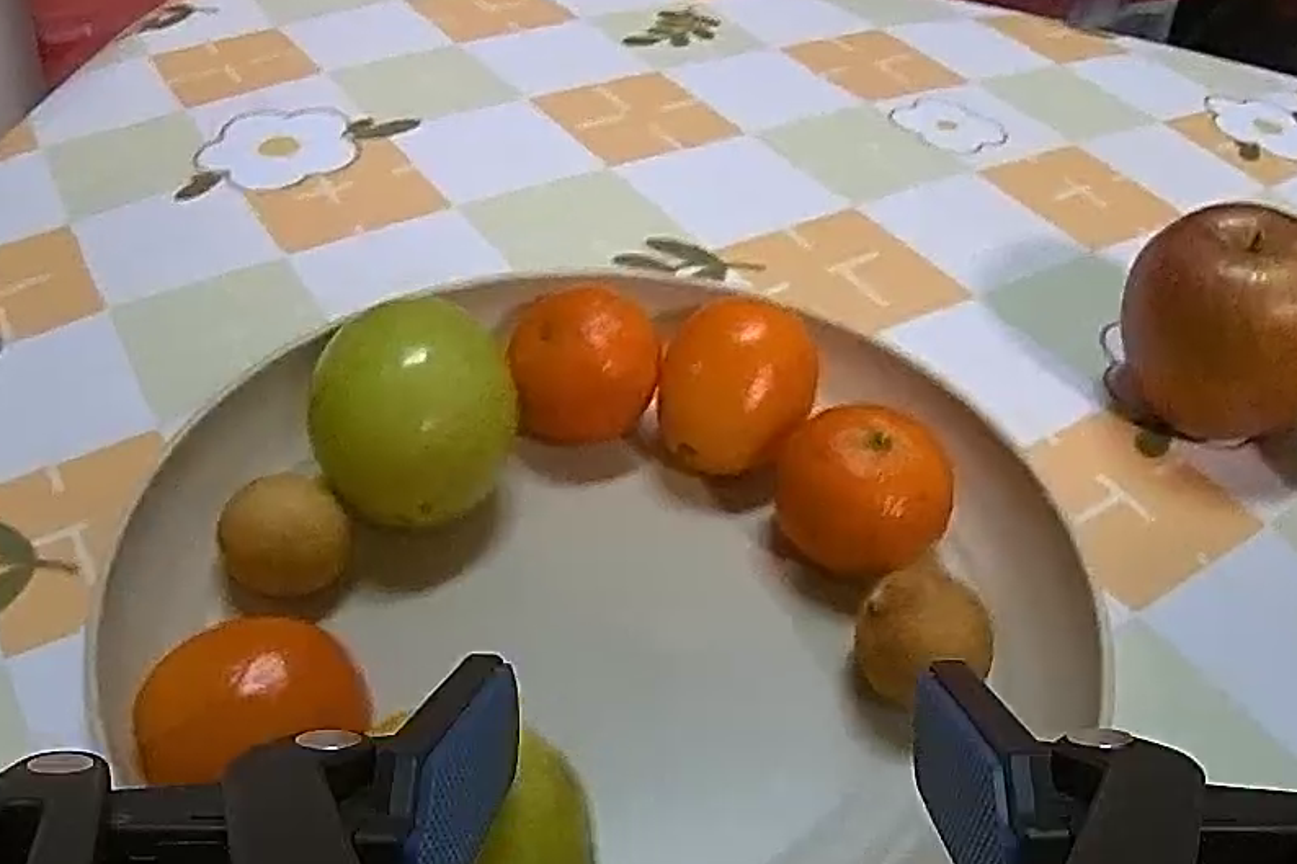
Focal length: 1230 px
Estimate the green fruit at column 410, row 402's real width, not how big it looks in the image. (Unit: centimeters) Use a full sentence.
The breadth of the green fruit at column 410, row 402 is about 4.3 centimeters.

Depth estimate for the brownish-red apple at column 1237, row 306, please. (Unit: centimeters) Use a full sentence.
The distance from the camera to the brownish-red apple at column 1237, row 306 is 28.1 centimeters.

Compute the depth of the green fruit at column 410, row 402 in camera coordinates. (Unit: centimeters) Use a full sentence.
The estimated depth of the green fruit at column 410, row 402 from the camera is 23.8 centimeters.

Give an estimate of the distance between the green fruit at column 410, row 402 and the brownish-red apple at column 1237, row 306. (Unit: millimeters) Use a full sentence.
Measured point to point, the green fruit at column 410, row 402 and the brownish-red apple at column 1237, row 306 are 195 millimeters apart.

